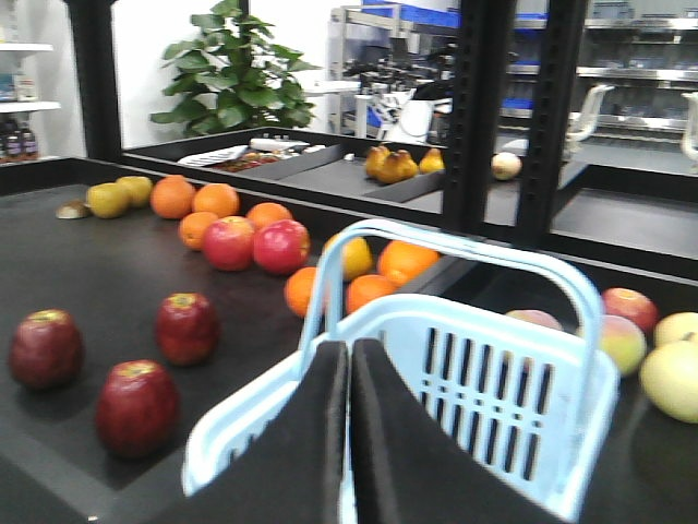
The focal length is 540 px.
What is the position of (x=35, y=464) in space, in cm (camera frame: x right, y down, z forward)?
(-27.2, 19.2, 47.7)

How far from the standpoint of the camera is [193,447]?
300 mm

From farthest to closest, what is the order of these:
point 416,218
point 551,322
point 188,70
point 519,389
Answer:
point 188,70
point 416,218
point 551,322
point 519,389

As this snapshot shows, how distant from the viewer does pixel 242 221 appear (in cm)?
92.0

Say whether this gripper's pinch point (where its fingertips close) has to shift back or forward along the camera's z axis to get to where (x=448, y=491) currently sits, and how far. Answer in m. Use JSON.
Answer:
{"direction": "back", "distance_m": 0.055}

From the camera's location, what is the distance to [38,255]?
3.152ft

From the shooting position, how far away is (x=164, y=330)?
60.9cm

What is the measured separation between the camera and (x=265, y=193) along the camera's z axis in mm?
1166

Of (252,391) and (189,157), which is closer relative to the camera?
(252,391)

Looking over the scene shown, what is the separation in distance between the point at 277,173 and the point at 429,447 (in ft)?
5.095

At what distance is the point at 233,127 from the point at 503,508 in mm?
2889

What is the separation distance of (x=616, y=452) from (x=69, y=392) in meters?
0.565

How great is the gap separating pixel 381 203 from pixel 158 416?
28.52 inches

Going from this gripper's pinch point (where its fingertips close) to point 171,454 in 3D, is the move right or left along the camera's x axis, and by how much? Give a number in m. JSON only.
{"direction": "left", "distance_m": 0.161}

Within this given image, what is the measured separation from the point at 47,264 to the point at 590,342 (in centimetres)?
89.4

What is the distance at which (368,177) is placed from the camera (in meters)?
1.648

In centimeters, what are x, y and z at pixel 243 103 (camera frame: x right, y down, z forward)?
(-53.5, -74.0, 281.1)

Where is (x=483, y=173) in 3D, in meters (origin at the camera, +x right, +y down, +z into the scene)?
(0.241, -0.128, 0.951)

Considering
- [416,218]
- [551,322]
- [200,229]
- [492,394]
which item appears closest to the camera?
[492,394]

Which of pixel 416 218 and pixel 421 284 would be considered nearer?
pixel 421 284

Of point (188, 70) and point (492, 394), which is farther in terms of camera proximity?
point (188, 70)

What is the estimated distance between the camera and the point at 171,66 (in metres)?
3.083

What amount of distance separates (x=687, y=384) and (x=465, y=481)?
0.596m

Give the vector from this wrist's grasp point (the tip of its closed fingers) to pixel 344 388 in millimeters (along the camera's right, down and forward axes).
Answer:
(-1, -5, -25)

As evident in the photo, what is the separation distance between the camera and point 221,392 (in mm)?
592

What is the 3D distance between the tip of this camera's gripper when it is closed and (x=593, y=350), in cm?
23.2

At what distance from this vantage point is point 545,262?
12.00 inches
